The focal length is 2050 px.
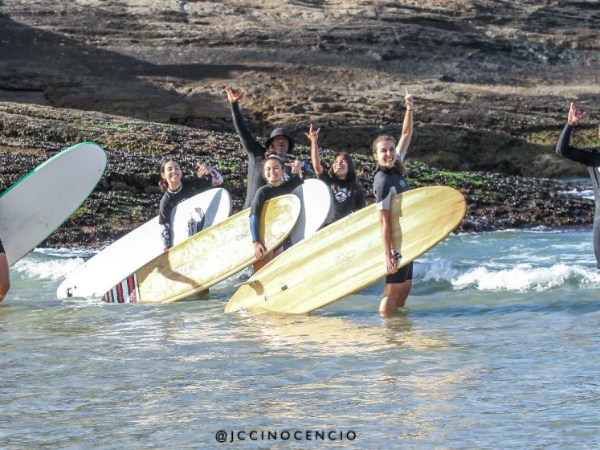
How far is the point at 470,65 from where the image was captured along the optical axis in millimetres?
66727

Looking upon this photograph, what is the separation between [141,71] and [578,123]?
47.8 feet

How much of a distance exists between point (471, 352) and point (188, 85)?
155 feet

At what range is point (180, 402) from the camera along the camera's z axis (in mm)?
11457

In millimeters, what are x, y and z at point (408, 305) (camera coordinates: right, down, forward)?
(960, 715, 18116)

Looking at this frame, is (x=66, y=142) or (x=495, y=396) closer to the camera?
(x=495, y=396)

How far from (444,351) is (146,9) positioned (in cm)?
5682

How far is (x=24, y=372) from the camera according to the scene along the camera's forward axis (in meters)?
13.1

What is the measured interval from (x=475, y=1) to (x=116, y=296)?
56.5 meters

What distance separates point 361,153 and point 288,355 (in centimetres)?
3731

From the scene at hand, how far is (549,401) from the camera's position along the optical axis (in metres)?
11.2

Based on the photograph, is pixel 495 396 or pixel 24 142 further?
pixel 24 142

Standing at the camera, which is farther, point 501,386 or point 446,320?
point 446,320

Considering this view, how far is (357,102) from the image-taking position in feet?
187

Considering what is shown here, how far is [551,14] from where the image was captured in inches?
2945

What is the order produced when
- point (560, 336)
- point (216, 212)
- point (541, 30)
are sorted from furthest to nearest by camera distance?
point (541, 30)
point (216, 212)
point (560, 336)

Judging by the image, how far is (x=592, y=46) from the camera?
71572 mm

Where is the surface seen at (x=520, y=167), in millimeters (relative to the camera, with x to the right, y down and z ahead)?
(5258, -1367, 48725)

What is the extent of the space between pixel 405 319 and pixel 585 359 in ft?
11.3

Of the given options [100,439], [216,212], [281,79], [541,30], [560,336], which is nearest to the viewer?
[100,439]

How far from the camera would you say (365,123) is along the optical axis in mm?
53544

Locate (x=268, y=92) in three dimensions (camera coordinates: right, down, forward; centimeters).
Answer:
(-91, -383, 5931)

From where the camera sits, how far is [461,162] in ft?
162
